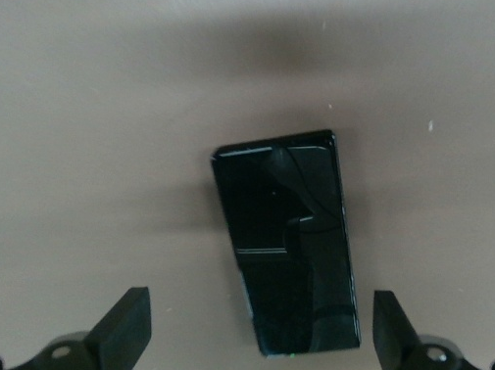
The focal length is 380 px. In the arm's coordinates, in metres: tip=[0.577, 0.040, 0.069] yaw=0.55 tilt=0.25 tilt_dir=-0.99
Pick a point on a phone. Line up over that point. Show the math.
Phone: pixel (285, 240)
Going straight down, the gripper lands at: (270, 226)
Offset right in the image: about 0.009 m
Offset up in the image: about -0.009 m
Image right, in the arm's axes = (cos(yaw), sin(yaw)) = (cos(0.55), sin(0.55)) = (0.853, 0.523)
Image up, in the arm's axes = (-sin(yaw), cos(yaw)) = (-0.523, 0.853)
Move = offset right * image right + offset up * image up = 0.009 * (0.853, 0.523) + (-0.009) * (-0.523, 0.853) = (0.012, -0.003) m
Goal = tip + move = (0.577, 0.040) + (0.012, -0.003) = (0.589, 0.037) m
Distance to move = sqrt(0.012^2 + (-0.003)^2) = 0.012 m
Lined up before moving (within 0.02 m)? 0.012 < 0.02, so yes
